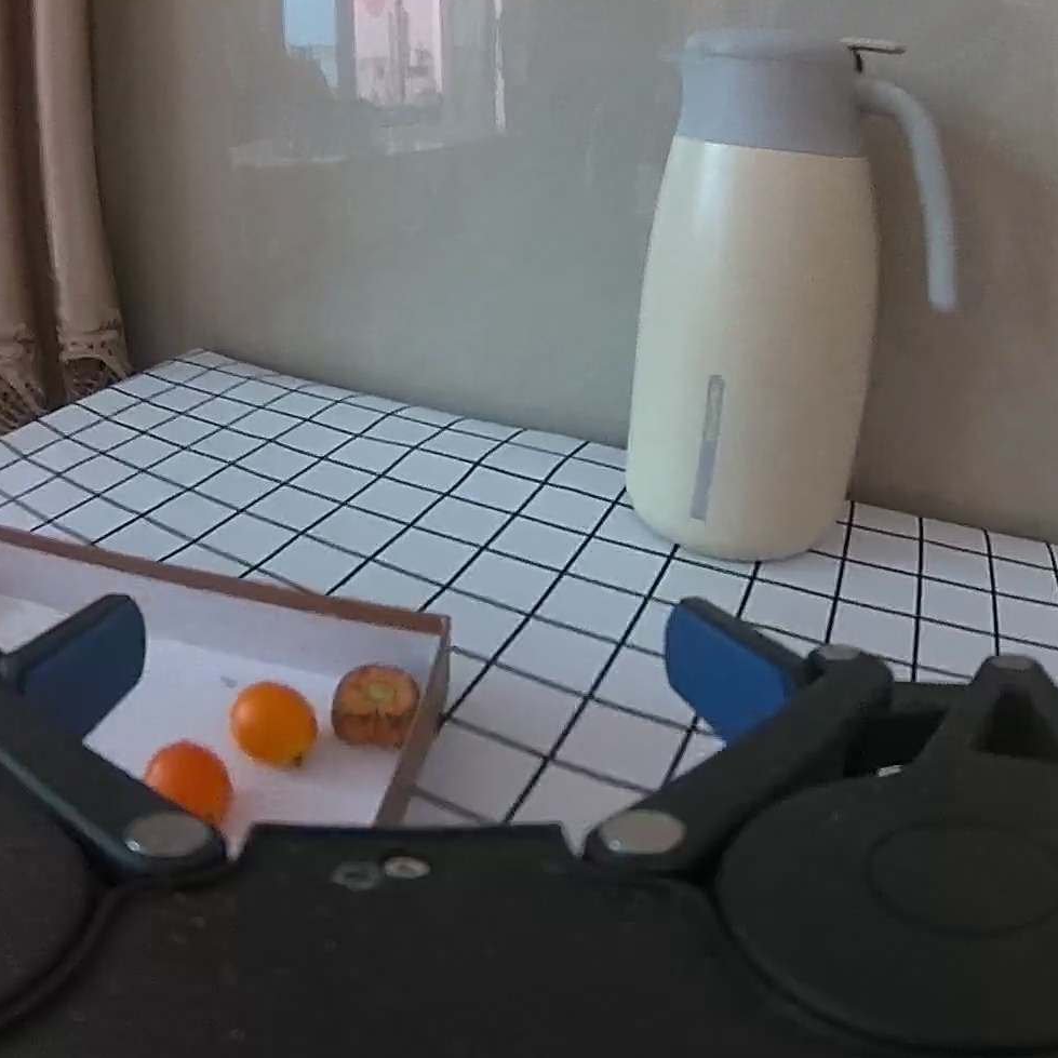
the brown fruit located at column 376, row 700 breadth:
32 mm.
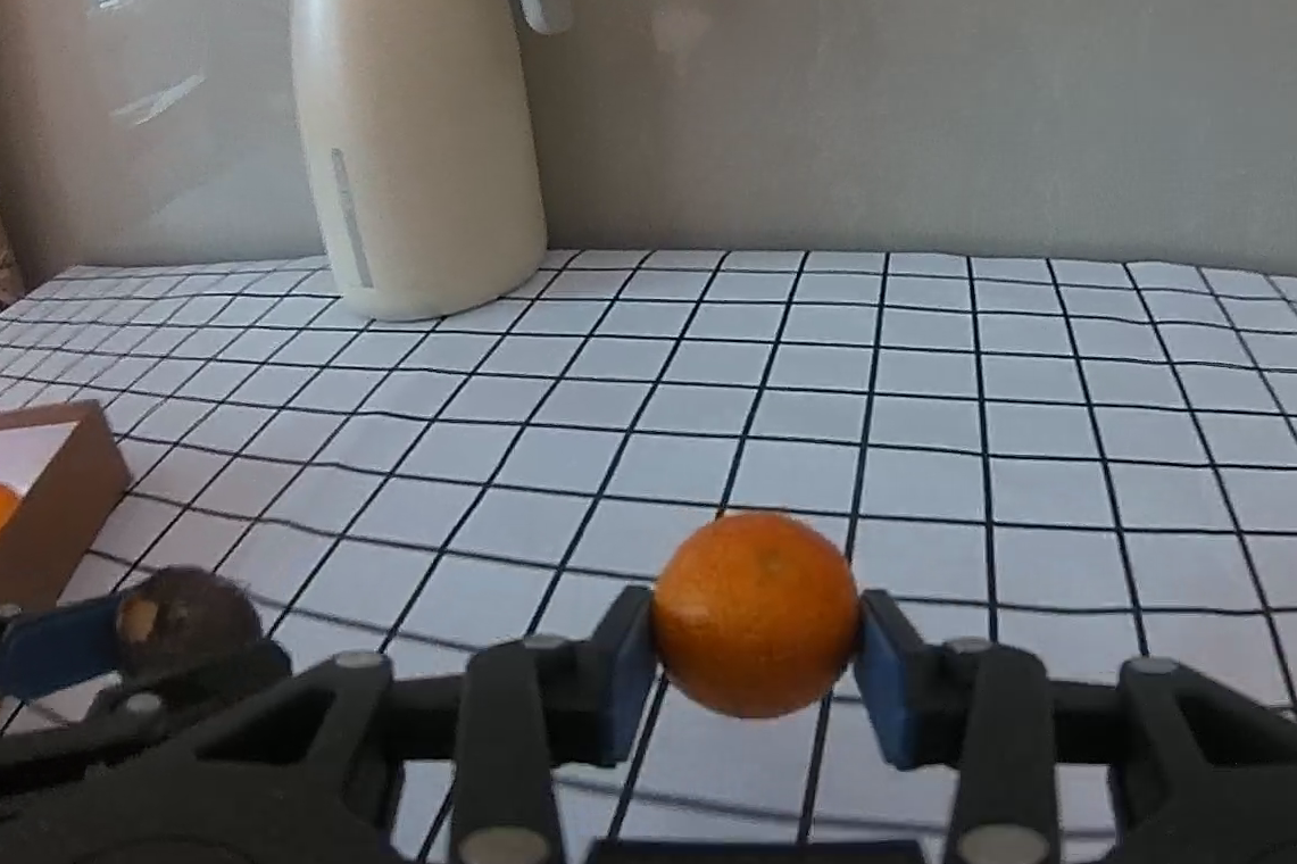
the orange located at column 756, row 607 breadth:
32 mm.
